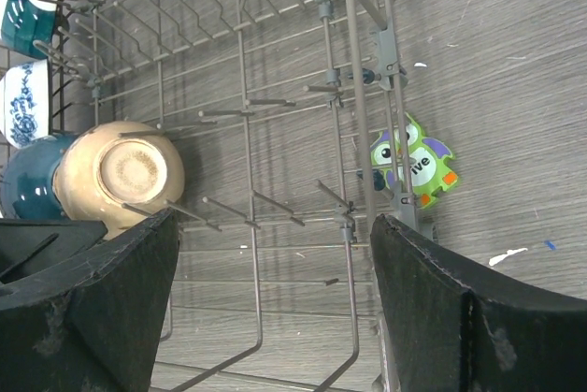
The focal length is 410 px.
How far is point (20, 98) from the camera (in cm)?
43.3
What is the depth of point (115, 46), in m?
0.502
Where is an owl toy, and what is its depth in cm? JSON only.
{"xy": [434, 177], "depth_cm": 30.2}
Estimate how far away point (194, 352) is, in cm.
42.5
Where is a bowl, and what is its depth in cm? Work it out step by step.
Position in the image: (120, 169)
Edges: (63, 206), (171, 143)
Size in pixels = sqrt((171 - 63)**2 + (206 - 143)**2) = 125 px
Real size ~ 10.9 cm
Distance = focal length * real size / size in pixels = 410 * 10.9 / 125 = 35.8 cm
